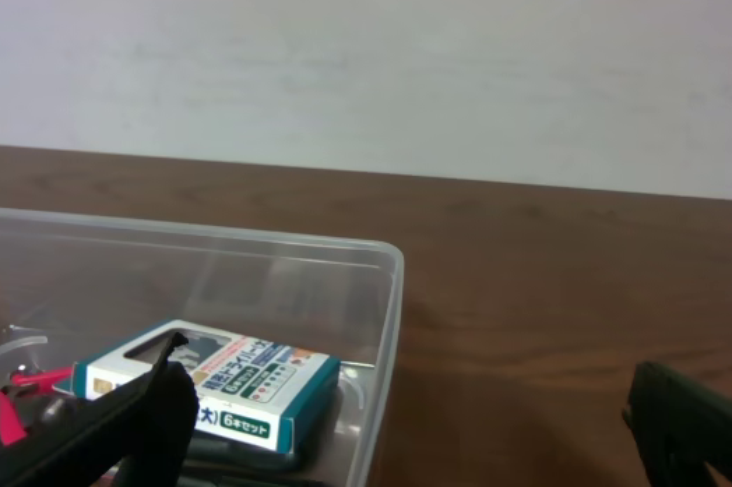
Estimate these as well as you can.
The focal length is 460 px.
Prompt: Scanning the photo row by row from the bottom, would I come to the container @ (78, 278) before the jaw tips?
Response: No

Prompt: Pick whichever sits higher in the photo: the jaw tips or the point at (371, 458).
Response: The jaw tips

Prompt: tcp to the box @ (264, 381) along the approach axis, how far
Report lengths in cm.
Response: 12.6

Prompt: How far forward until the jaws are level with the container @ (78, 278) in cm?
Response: 18.4

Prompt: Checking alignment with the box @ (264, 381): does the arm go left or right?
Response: left

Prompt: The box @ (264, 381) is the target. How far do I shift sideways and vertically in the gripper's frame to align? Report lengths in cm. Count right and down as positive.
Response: (-8.2, 11.1)

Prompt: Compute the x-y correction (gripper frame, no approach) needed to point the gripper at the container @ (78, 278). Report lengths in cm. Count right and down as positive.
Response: (-21.9, 7.9)

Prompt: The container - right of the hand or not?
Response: No

